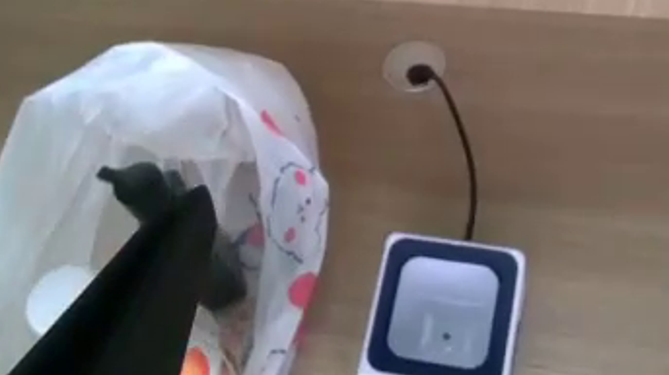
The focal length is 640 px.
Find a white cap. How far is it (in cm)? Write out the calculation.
Position in the image: (59, 286)
Endpoints: (29, 321), (78, 267)
Size in pixels = √((78 - 29)² + (321 - 267)²) = 73 px
Actual size ≈ 3.4 cm
Distance = focal length × actual size / size in pixels = 640 × 3.4 / 73 = 29.8 cm
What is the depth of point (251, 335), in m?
0.468
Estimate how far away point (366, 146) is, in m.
0.553
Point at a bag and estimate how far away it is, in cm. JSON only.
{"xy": [185, 105], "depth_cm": 50.1}
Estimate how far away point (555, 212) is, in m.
0.503
